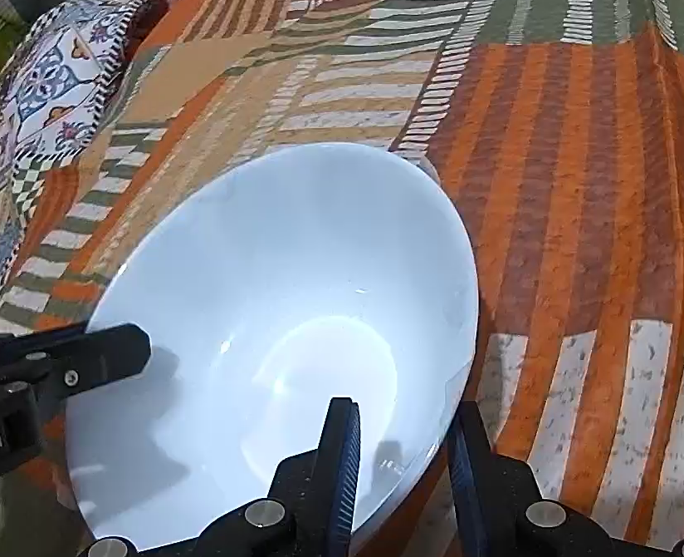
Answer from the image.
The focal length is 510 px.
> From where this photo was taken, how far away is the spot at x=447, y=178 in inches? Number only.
8.2
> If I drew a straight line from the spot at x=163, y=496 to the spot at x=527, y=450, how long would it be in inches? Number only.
4.7
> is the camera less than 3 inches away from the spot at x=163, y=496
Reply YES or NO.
NO
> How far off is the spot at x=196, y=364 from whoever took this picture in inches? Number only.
7.3
